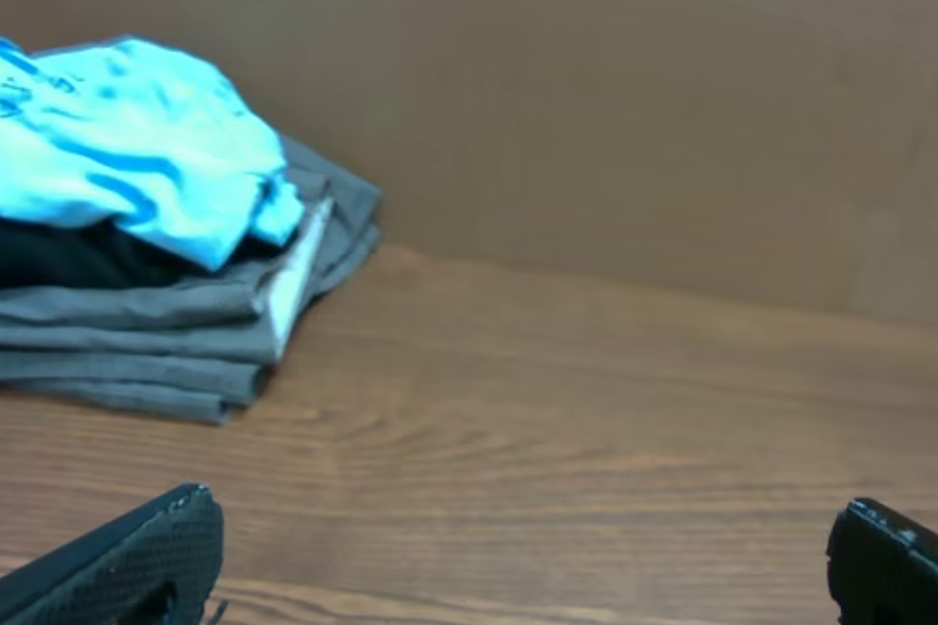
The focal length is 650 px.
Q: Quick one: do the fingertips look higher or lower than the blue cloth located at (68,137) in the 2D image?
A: lower
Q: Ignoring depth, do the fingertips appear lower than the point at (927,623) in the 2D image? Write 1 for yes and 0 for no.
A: 0
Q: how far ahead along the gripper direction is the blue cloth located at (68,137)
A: 12.0 in
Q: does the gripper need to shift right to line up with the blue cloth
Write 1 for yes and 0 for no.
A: 0
